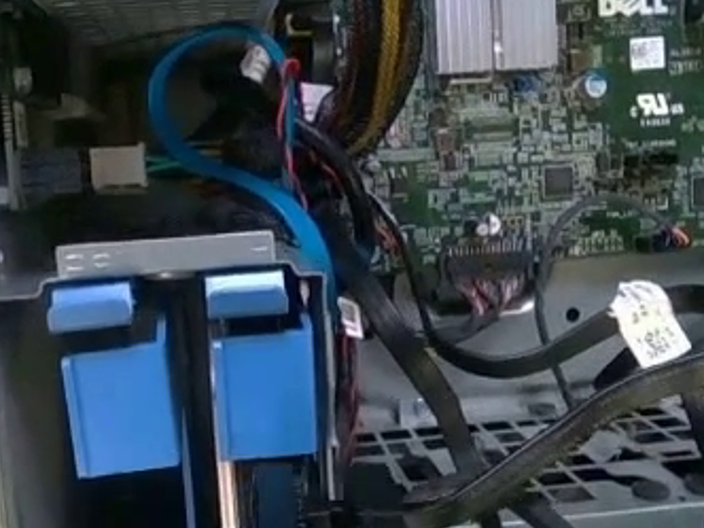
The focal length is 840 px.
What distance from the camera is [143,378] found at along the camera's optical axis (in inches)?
6.65

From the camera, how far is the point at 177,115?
24.0cm

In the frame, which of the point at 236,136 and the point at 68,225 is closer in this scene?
the point at 68,225

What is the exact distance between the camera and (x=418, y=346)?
21.2cm

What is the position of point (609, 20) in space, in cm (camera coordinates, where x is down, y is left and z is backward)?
(-8.9, -9.3, -31.5)

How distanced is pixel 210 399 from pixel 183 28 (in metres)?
0.10

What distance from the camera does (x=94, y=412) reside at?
0.550 ft

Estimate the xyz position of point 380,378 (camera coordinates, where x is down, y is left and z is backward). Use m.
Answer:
(0.044, -0.010, -0.331)

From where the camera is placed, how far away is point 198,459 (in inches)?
7.38

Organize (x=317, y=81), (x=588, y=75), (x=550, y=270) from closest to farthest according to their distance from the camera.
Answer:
(x=317, y=81) < (x=588, y=75) < (x=550, y=270)

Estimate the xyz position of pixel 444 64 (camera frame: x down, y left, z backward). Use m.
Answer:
(-0.071, -0.032, -0.300)

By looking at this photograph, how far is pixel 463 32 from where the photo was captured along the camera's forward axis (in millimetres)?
300

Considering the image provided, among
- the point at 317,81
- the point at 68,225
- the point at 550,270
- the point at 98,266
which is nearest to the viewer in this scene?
the point at 98,266

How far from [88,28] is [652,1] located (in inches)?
8.35

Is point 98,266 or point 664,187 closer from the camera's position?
point 98,266

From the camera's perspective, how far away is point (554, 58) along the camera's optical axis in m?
0.30

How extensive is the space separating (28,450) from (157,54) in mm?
127

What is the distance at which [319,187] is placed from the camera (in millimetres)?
238

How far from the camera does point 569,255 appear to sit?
1.070ft

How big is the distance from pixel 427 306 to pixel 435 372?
10.5 cm

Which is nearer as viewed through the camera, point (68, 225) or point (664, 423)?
point (68, 225)

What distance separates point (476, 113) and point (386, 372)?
0.340 ft

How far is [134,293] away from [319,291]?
0.04 metres
